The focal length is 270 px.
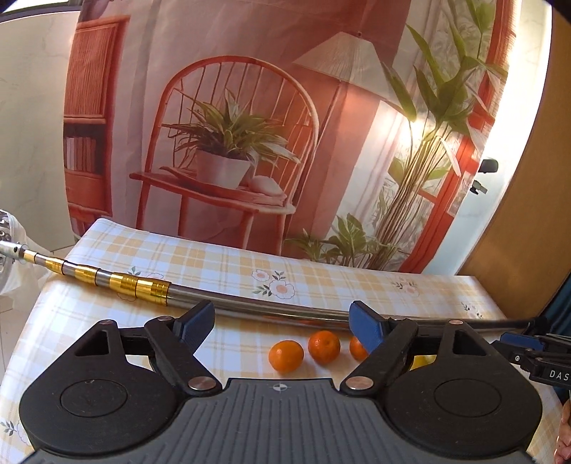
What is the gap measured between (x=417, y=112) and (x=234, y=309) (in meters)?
0.623

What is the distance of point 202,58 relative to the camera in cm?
48.5

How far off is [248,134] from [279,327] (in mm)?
460

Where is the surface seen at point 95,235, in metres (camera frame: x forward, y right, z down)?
(0.362, -0.302, -0.011)

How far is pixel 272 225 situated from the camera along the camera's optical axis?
2.424 feet

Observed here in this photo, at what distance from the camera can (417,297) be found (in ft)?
1.504

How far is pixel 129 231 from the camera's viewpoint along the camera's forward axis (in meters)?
0.405

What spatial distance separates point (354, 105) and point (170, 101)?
440 mm

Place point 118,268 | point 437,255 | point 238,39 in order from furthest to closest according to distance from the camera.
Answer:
point 437,255
point 238,39
point 118,268

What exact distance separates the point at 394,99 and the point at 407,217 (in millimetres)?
340

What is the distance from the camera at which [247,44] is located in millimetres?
473

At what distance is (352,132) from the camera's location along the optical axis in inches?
23.51

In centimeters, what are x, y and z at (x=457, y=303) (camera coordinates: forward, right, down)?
(47.7, 38.5, 13.4)

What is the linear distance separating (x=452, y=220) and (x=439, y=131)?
0.293m

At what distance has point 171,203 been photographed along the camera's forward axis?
69.4cm

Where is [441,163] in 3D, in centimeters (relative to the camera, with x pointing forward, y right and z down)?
(62.5, 44.8, -21.8)

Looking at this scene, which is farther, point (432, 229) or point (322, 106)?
point (432, 229)

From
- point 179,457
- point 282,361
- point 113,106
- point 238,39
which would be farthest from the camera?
point 113,106

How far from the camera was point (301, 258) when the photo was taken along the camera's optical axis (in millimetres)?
802

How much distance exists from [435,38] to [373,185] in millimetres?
454

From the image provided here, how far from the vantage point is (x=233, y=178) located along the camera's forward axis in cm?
66.1

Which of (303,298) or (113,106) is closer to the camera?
(303,298)

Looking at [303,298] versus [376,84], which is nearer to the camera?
[303,298]
